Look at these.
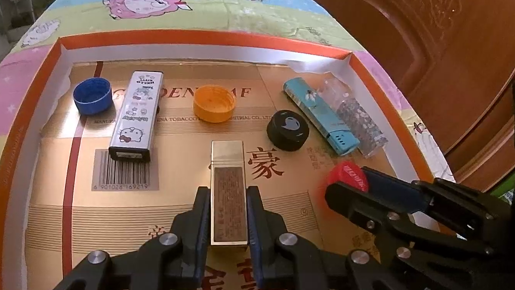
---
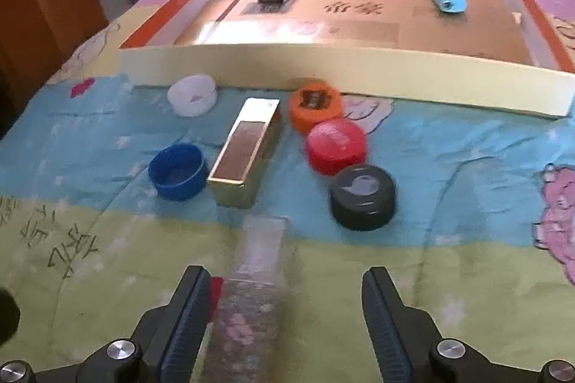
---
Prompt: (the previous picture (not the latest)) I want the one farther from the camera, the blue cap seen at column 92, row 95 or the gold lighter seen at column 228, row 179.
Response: the blue cap

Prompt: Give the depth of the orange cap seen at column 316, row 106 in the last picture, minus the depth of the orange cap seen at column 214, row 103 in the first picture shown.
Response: 3.6 cm

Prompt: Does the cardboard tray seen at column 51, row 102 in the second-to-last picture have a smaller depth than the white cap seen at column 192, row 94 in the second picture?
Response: yes

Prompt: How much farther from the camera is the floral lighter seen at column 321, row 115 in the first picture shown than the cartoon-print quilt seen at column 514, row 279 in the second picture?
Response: 4.5 cm

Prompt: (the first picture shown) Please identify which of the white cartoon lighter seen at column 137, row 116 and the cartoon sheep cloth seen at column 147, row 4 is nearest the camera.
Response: the white cartoon lighter

